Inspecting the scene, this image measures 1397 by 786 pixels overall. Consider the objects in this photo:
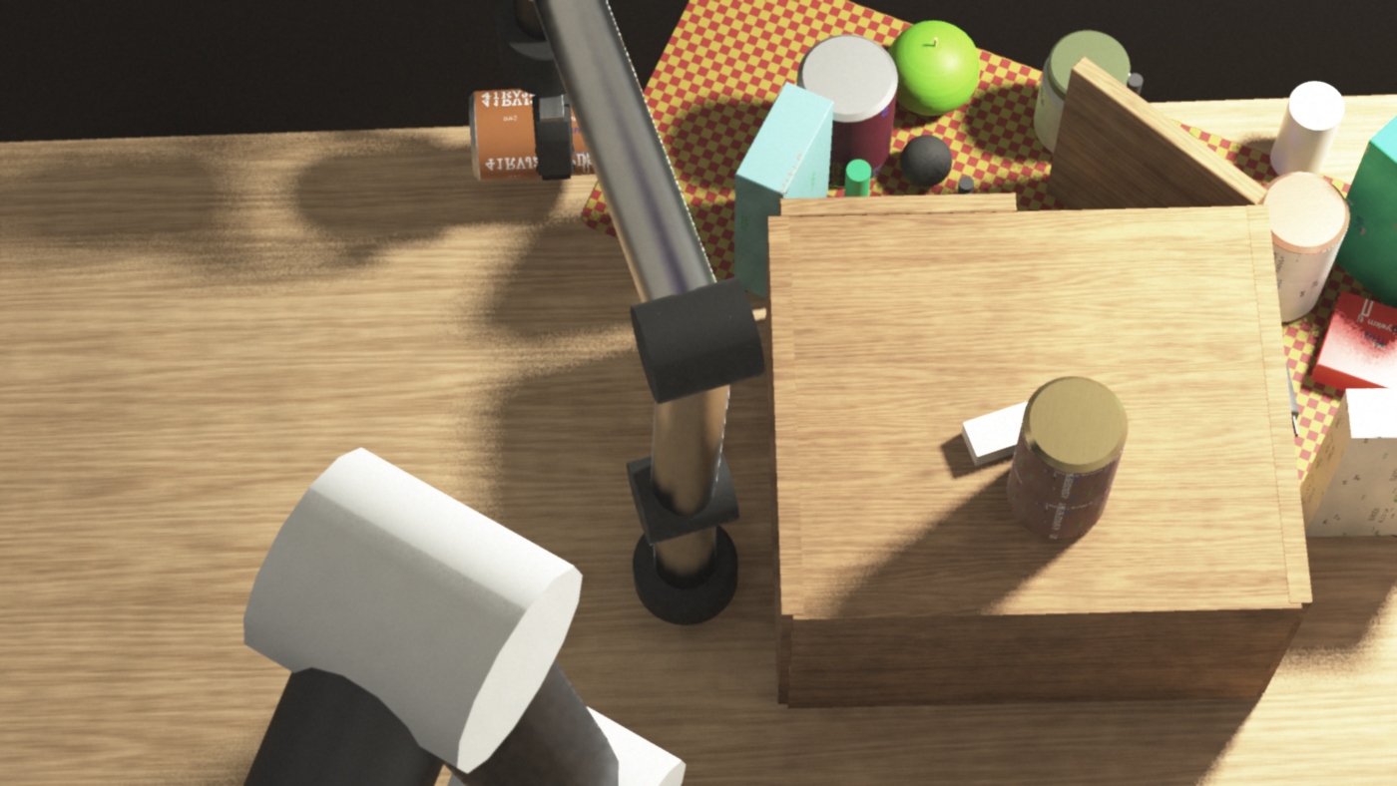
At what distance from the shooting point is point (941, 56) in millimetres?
2235

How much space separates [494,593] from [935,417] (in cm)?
72.1

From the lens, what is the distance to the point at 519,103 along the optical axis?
2.168m

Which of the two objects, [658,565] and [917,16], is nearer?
[658,565]

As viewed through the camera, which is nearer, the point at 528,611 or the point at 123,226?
the point at 528,611

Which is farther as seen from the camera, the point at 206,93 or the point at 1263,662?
the point at 206,93

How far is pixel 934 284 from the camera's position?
2.022 meters

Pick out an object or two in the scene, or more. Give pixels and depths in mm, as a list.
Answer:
- box [779,174]: 2069 mm

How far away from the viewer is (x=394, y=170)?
2.277 meters

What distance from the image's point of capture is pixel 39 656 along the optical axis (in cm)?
211.9

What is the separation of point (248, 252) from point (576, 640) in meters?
0.402

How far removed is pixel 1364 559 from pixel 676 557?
0.507 meters

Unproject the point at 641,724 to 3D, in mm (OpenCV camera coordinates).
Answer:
(-41, 235, 2095)

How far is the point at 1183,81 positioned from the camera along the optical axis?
290.3 cm

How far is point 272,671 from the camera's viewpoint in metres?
2.113

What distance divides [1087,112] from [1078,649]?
396 mm

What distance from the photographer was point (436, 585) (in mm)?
1310

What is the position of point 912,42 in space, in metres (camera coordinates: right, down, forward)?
(0.162, -0.266, 2.243)
